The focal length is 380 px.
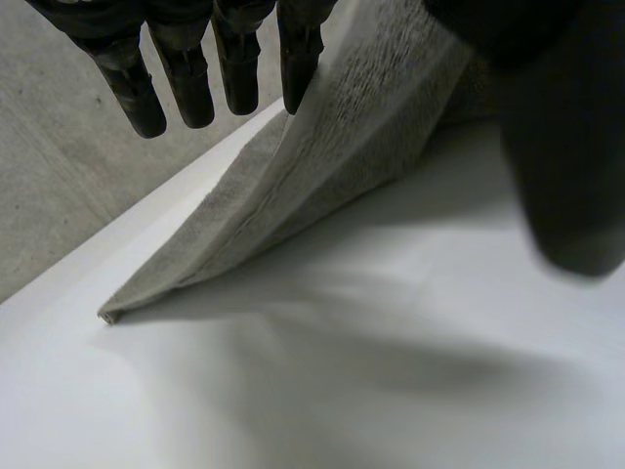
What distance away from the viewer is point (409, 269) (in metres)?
0.188

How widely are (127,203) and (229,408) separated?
521 millimetres

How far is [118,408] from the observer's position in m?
0.202

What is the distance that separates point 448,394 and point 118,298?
247mm

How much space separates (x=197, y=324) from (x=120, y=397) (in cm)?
5.5

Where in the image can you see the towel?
(342,147)

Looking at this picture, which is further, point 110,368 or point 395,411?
point 110,368

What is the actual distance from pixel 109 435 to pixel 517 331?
19.4 centimetres

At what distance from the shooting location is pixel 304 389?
0.528 ft

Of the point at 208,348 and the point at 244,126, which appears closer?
the point at 208,348

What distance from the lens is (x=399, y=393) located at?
14.2cm

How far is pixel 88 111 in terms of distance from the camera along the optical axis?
1.828 feet

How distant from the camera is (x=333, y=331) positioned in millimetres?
179

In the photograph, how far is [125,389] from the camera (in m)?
0.213

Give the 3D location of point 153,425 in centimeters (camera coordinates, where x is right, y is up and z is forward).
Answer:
(-7.6, -8.9, 18.1)

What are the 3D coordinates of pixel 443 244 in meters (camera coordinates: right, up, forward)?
(0.065, -0.003, 0.190)

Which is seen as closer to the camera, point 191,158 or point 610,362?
point 610,362

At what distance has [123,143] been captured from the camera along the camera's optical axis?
594mm
